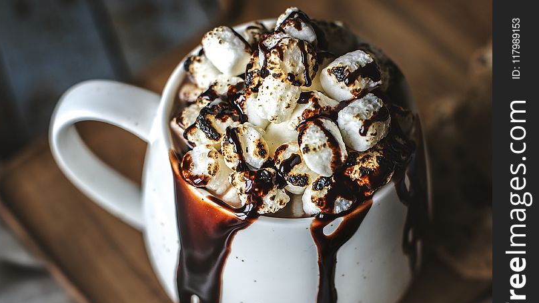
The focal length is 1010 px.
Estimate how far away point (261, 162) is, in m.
0.309
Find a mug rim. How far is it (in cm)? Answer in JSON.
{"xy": [169, 108], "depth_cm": 33.9}
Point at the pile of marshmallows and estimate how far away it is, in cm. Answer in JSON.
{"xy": [277, 110], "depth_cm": 30.8}
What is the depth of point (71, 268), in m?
0.431
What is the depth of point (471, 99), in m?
0.435
